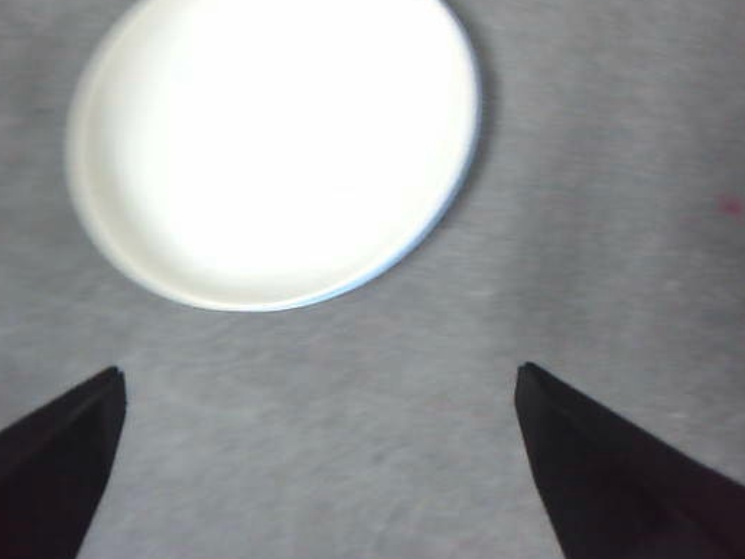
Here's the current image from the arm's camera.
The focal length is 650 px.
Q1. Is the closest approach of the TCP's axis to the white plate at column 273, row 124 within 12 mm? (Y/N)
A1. N

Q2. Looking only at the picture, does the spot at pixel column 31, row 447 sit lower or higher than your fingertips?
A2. lower

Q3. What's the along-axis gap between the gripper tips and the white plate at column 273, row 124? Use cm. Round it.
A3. 25 cm

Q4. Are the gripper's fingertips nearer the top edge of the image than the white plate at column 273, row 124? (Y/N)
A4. N

